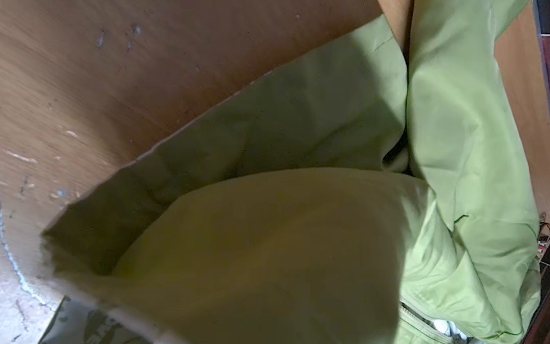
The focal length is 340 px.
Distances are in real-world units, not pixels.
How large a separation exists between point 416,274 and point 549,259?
712 millimetres

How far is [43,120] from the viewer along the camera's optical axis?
0.568 feet

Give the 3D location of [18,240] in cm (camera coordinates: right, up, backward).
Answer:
(-12.3, -3.2, -17.6)

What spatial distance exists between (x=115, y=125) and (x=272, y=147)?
84 mm

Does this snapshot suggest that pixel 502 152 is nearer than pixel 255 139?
No

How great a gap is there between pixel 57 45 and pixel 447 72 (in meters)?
0.244

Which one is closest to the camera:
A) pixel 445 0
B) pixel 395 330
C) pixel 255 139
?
pixel 395 330

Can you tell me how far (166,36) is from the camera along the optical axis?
0.193 meters

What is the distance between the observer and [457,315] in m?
0.331

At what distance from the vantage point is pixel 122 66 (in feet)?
0.608

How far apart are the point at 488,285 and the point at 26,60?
42.7 cm

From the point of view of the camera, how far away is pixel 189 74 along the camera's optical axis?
0.203 meters

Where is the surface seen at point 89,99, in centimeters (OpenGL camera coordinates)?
(-8.8, 3.1, -18.1)

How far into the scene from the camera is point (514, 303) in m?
0.356

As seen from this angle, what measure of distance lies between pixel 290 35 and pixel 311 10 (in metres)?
0.021

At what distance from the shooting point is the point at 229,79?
0.216 m

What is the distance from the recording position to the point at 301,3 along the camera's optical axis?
0.231 m

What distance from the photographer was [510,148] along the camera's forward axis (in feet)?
0.924

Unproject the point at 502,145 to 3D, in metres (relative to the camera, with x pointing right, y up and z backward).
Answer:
(0.197, 0.021, -0.282)

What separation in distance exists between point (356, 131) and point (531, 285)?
317mm

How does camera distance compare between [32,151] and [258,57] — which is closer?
[32,151]

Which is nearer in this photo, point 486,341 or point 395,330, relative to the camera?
point 395,330

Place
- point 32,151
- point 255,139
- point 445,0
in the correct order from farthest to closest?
point 445,0 → point 255,139 → point 32,151
